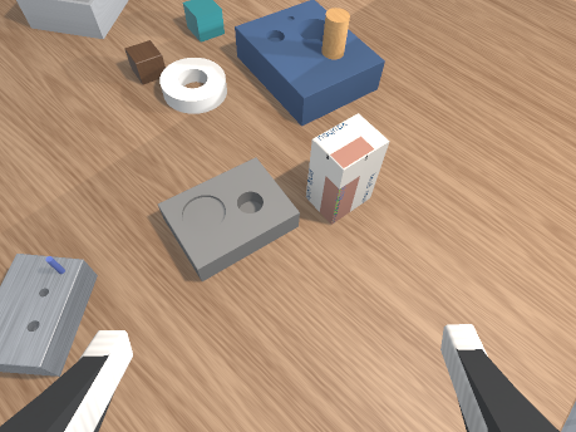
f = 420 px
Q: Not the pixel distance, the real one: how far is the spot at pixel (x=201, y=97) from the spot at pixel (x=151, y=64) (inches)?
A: 2.9 inches
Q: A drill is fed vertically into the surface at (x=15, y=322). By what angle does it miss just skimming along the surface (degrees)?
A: 90 deg
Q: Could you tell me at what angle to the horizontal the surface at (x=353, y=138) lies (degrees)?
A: 0 deg
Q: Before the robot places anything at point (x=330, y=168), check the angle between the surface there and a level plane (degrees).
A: 90 deg
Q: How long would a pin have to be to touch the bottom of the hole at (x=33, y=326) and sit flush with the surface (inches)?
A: 0.4 inches
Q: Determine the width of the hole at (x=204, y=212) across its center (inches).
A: 1.5 inches
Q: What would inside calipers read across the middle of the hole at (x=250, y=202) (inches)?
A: 0.9 inches
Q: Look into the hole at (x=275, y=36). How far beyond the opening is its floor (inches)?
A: 0.4 inches
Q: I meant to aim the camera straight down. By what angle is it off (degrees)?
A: 31 deg
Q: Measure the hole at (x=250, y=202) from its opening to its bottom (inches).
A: 0.7 inches
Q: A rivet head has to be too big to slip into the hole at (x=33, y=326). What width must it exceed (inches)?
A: 0.3 inches
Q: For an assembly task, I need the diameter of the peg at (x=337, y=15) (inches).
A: 1.0 inches
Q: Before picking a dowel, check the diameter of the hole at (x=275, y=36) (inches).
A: 0.9 inches
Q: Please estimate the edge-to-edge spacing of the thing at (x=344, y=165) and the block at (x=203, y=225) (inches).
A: 1.0 inches
